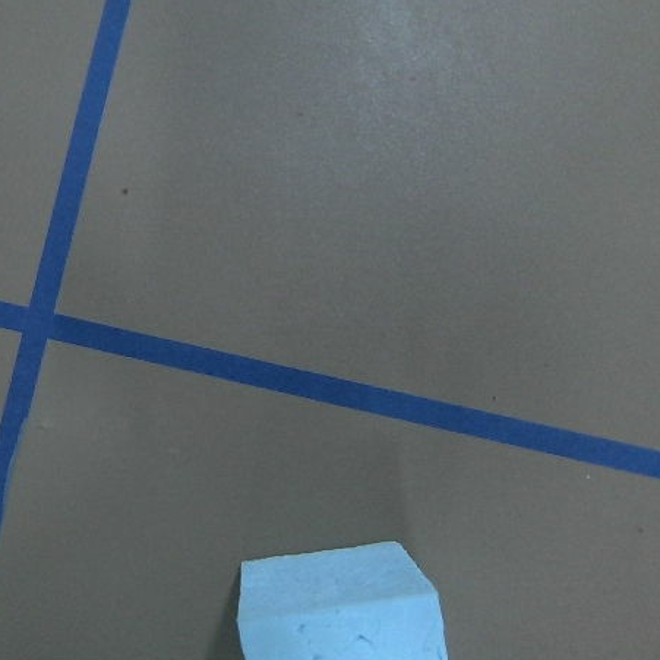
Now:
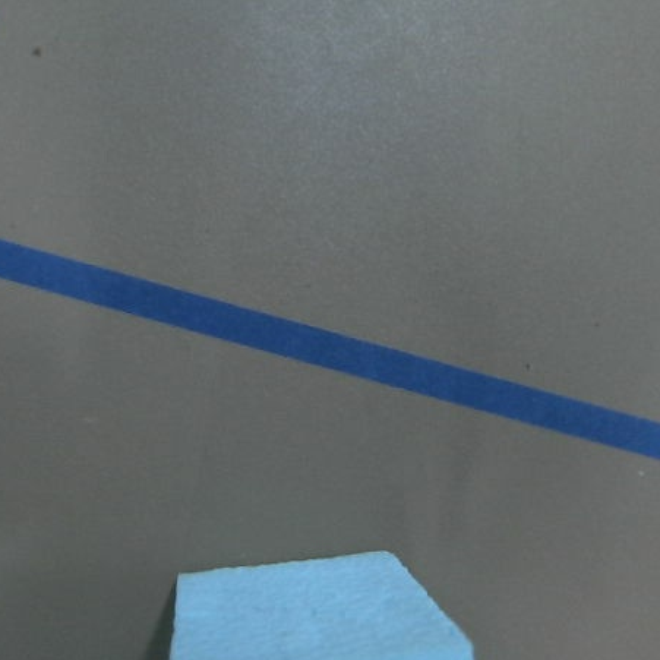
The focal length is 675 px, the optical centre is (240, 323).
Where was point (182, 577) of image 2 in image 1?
[244, 563]
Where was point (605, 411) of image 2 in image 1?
[556, 430]
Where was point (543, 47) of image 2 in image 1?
[492, 161]
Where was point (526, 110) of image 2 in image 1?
[482, 208]
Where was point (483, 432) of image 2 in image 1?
[463, 449]
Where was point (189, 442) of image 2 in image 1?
[245, 464]
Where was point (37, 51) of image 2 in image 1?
[125, 191]
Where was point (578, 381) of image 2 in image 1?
[534, 408]
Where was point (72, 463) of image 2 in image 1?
[162, 482]
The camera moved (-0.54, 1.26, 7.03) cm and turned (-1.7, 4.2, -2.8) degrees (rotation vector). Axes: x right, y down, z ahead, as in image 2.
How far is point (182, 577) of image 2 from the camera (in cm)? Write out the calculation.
Same point in image 1: (244, 563)
Lens distortion: small
Without the rotation = (244, 563) rotated by (1.7, -4.2, 2.8) degrees = (183, 540)
Disparity in y = 540 - 577 = -37 px
Pixels from centre = 540 - 323 = 217 px
Depth = (focal length * move down - pixels from centre * move ahead) / disparity = (675 * 1.26 - 217 * 7.03) / (-37) = (850.5 - 1525.51) / (-37) = -675.01 / (-37) = 18.2 cm
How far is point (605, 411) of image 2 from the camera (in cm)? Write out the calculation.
Same point in image 1: (556, 430)
Lens distortion: small
Without the rotation = (556, 430) rotated by (1.7, -4.2, 2.8) degrees = (491, 420)
Disparity in x = 491 - 605 = -114 px
Pixels from centre = 491 - 240 = 251 px
Depth = (focal length * move right - pixels from centre * move ahead) / disparity = (675 * (-0.54) - 251 * 7.03) / (-114) = (-364.5 - 1764.53) / (-114) = -2129.03 / (-114) = 18.7 cm
